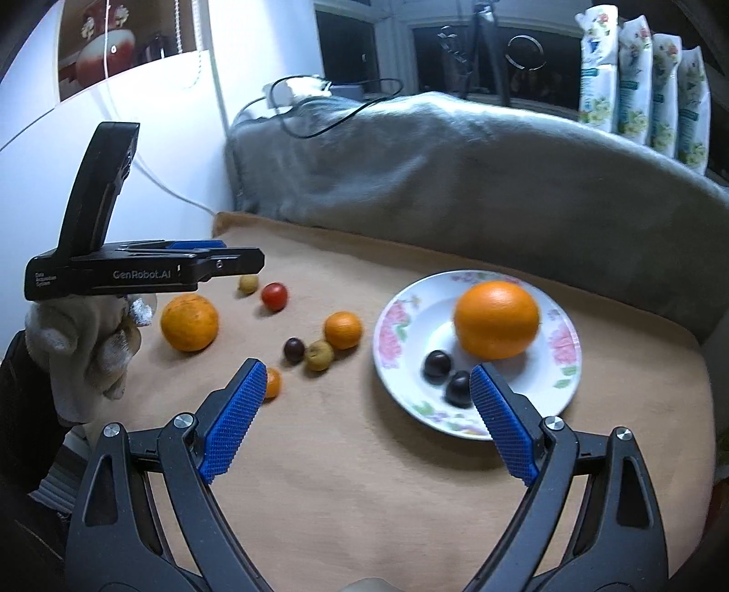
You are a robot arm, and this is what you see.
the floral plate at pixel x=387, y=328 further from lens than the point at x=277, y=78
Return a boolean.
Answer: false
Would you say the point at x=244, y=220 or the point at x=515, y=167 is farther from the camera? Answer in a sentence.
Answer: The point at x=244, y=220 is more distant.
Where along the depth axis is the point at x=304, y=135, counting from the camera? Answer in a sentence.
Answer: It's 333 millimetres away.
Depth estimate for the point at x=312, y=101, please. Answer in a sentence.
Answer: I'd say 305 millimetres.
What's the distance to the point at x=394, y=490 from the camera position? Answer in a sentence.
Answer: I'd estimate 152 millimetres.
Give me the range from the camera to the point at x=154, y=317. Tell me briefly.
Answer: About 325 millimetres from the camera.
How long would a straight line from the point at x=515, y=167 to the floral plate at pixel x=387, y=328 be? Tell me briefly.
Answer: Straight line: 195 millimetres.
